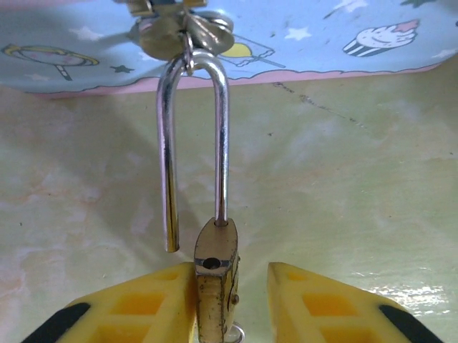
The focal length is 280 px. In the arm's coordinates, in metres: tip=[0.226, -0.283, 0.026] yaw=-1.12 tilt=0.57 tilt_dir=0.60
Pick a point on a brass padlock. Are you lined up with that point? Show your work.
Brass padlock: pixel (216, 275)
Spot straight below the gripper: (232, 259)
Error right in the image ≈ -0.002 m
Error up in the image ≈ 0.001 m
Image right, in the arm's axes = (cos(yaw), sin(yaw)) = (cos(-1.12), sin(-1.12)) = (0.436, -0.900)
Image up, in the arm's axes = (-sin(yaw), cos(yaw)) = (0.900, 0.436)
Move = error right · image right + error up · image up = -0.002 · (0.436, -0.900) + 0.001 · (0.900, 0.436) = (0.000, 0.002) m
New position = tip + move = (0.226, -0.283) + (0.000, 0.002) = (0.226, -0.281) m
Distance to move = √(0.000² + 0.002²) = 0.002 m
Lined up (within 0.02 m)? 0.002 < 0.02, so yes
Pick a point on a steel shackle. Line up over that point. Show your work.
Steel shackle: pixel (193, 143)
Spot straight below the gripper: (232, 259)
Error right in the image ≈ -0.017 m
Error up in the image ≈ 0.041 m
Image right, in the arm's axes = (cos(yaw), sin(yaw)) = (cos(-1.12), sin(-1.12)) = (0.436, -0.900)
Image up, in the arm's axes = (-sin(yaw), cos(yaw)) = (0.900, 0.436)
Move = error right · image right + error up · image up = -0.017 · (0.436, -0.900) + 0.041 · (0.900, 0.436) = (0.029, 0.033) m
New position = tip + move = (0.226, -0.283) + (0.029, 0.033) = (0.255, -0.250) m
Distance to move = √(0.029² + 0.033²) = 0.044 m
Lined up to begin with (within 0.02 m)? 0.044 ≥ 0.02, so no
